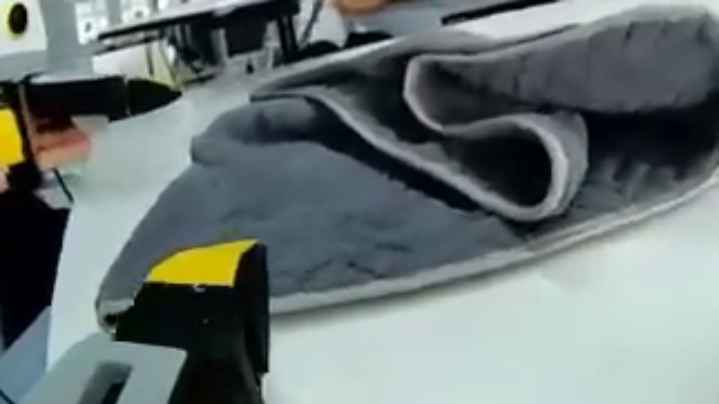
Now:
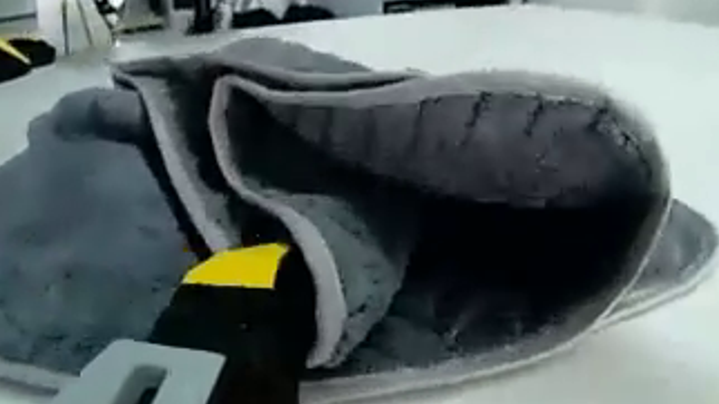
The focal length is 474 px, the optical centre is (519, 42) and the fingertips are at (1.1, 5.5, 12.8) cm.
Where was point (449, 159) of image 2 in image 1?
[610, 77]
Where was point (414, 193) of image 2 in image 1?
[583, 110]
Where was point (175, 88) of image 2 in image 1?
[345, 85]
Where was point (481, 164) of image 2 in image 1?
[631, 76]
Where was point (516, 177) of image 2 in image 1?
[654, 82]
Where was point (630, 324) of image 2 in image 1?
out of view
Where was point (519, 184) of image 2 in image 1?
[656, 86]
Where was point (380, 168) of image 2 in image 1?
[560, 96]
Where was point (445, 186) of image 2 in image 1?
[606, 98]
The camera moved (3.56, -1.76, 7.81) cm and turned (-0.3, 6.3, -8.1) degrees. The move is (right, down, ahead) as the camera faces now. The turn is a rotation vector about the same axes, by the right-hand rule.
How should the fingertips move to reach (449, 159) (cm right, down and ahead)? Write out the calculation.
Same point in image 1: (610, 77)
Lens distortion: small
With the camera's turn undone = (610, 77) rotated by (0.3, -6.3, 8.1) degrees = (551, 83)
Disparity in x = 551 - 449 = 102 px
Pixels from centre = 551 - 519 = 32 px
Depth = (focal length · move right - pixels from centre · move ahead) / disparity = (474 · 3.56 - 32 · 7.81) / 102 = (1687.44 - 249.92) / 102 = 1437.52 / 102 = 14.1 cm
Right of the camera = (x - centre x) · depth / focal length = (449 - 519) · 14.1 / 474 = -2.1 cm
Down from the camera = (y - centre y) · depth / focal length = (159 - 42) · 14.1 / 474 = 3.5 cm
From the fingertips = (right, down, depth) - fingertips = (-2.1, 3.5, 14.1) - (1.1, 5.5, 12.8) = (-3.2, -2.0, 1.3) cm
Would closing now pinch that exact spot? no
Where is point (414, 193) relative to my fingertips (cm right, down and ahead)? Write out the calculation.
Same point in image 1: (583, 110)
Lens distortion: small
With the camera's turn undone = (583, 110) rotated by (0.3, -6.3, 8.1) degrees = (521, 112)
Disparity in x = 521 - 414 = 107 px
Pixels from centre = 521 - 519 = 2 px
Depth = (focal length · move right - pixels from centre · move ahead) / disparity = (474 · 3.56 - 2 · 7.81) / 107 = (1687.44 - 15.62) / 107 = 1671.82 / 107 = 15.6 cm
Right of the camera ≈ -3.6 cm
Down from the camera ≈ 5.2 cm
From the fingertips = (right, down, depth) - fingertips = (-3.6, 5.2, 15.6) - (1.1, 5.5, 12.8) = (-4.7, -0.3, 2.8) cm
Would closing now pinch that exact spot? no
